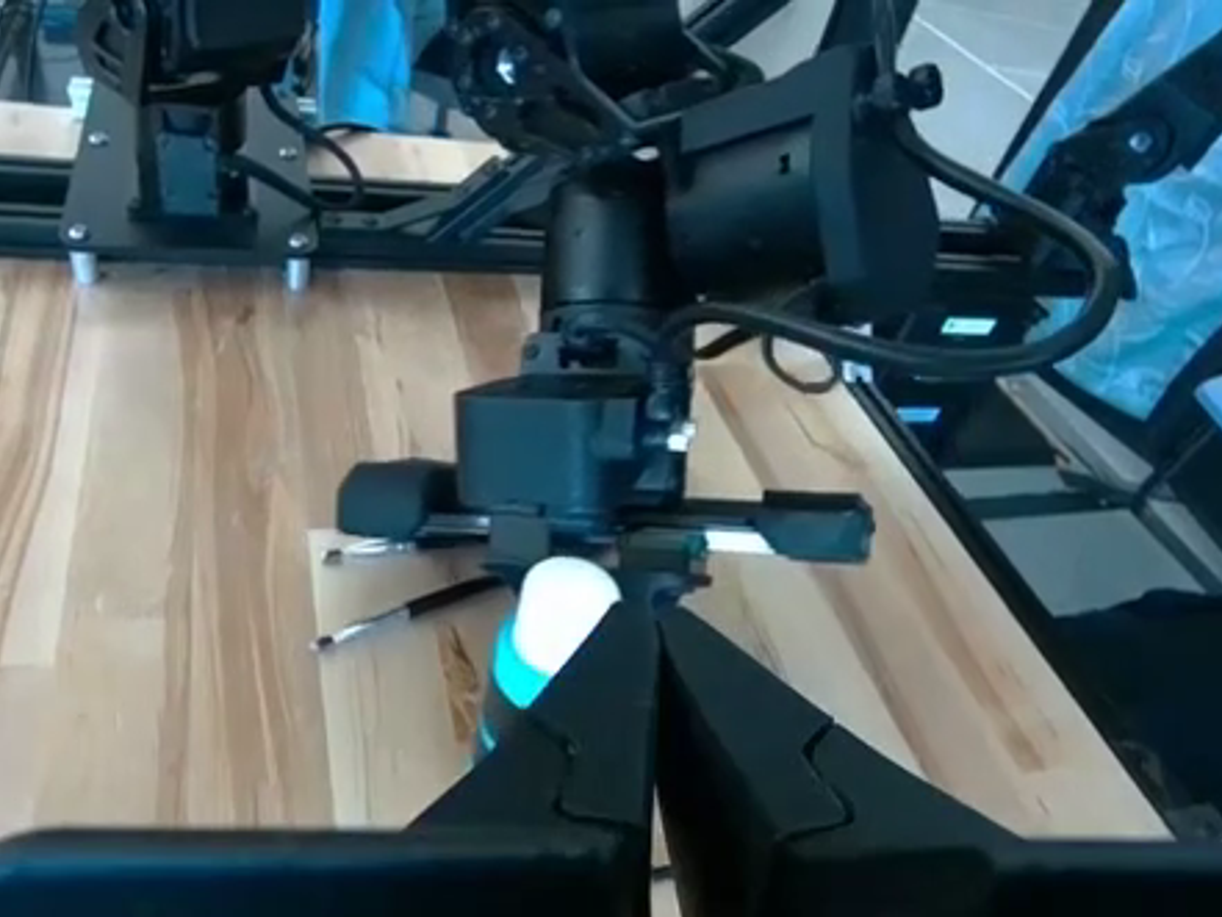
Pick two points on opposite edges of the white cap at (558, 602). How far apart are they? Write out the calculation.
Actual size ≈ 3.7 cm
Edge pixels: (517, 652), (592, 563)
Apparent size = √((592 − 517)² + (652 − 563)²) = 116 px
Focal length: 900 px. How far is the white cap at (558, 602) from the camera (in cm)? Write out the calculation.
Distance from the camera = focal length × actual size ÷ apparent size = 900 × 3.7 ÷ 116 = 28.7 cm
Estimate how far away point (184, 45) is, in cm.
39.4
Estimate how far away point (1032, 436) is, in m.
2.147
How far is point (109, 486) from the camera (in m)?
0.367
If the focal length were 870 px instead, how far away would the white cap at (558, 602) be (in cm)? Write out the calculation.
Distance from the camera = focal length × actual size ÷ apparent size = 870 × 3.7 ÷ 116 = 27.8 cm
